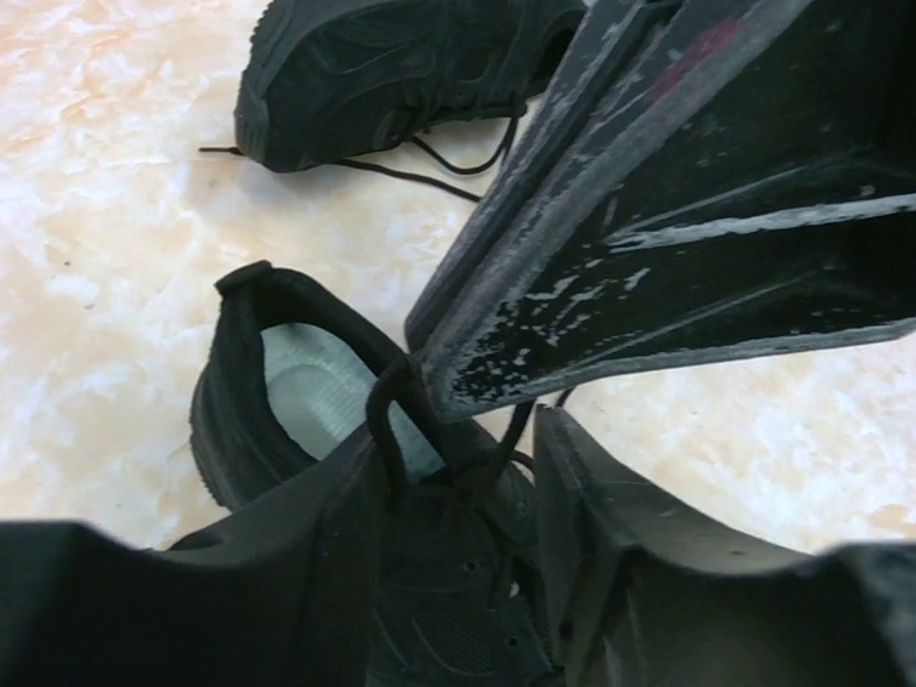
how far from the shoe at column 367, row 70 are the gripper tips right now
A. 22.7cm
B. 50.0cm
A.

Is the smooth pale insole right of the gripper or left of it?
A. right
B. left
B.

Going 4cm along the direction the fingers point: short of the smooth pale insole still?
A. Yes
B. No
A.

